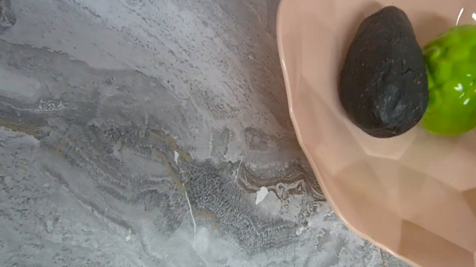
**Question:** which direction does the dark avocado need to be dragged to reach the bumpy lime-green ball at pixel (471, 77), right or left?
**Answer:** Right.

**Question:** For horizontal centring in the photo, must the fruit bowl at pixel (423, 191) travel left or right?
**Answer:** Left.

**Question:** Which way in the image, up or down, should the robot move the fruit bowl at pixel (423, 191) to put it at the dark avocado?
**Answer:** Up.

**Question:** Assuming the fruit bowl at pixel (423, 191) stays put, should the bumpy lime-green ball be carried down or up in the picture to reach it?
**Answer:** Down.

